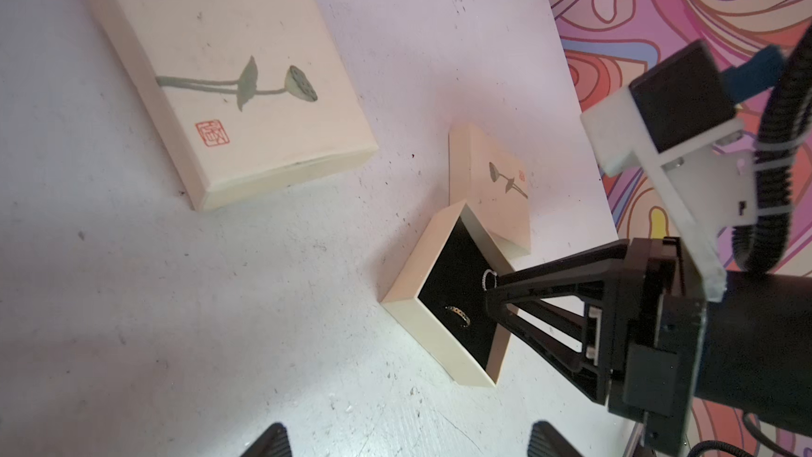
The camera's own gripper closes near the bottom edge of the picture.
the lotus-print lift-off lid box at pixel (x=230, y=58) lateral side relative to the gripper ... Left
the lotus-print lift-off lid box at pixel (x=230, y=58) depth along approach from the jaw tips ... 83 mm
